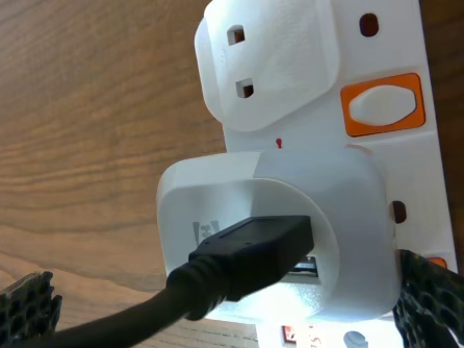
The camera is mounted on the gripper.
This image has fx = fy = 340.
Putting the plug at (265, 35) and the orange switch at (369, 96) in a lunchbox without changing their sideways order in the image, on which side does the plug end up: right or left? Left
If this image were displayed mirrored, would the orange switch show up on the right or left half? Left
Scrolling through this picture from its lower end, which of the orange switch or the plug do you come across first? The orange switch
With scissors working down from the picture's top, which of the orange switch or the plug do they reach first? The plug
